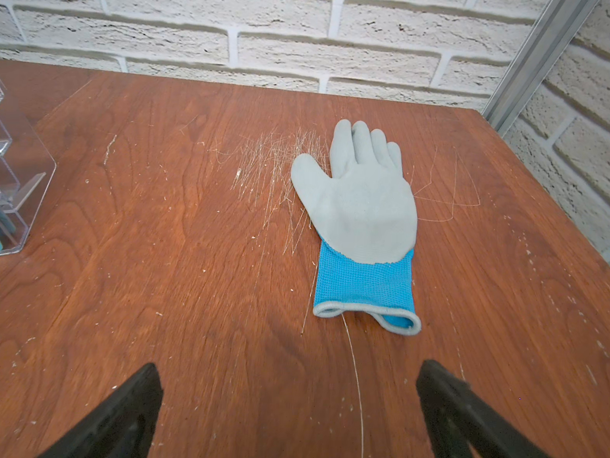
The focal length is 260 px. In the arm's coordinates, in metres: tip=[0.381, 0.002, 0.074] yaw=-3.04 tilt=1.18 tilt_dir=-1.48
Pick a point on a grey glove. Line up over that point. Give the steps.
Grey glove: at (359, 202)
Where the gripper would land: (282, 410)
Offset right in the picture ≈ 0.068 m
Offset up in the picture ≈ 0.147 m
Picture right, in the arm's axes = (cos(yaw), sin(yaw)) = (cos(-3.04), sin(-3.04)) = (-0.995, -0.101)
Picture up, in the arm's axes = (-sin(yaw), cos(yaw)) = (0.101, -0.995)
Move = offset right × picture right + offset up × picture up = 0.068 × (-0.995, -0.101) + 0.147 × (0.101, -0.995) = (-0.053, -0.153) m
New position = tip + move = (0.381, 0.002) + (-0.053, -0.153) = (0.328, -0.151) m
Length of the move = √((-0.053)² + (-0.153)²) = 0.162 m
Lined up already (within 0.02 m)? 0.162 ≥ 0.02, so no
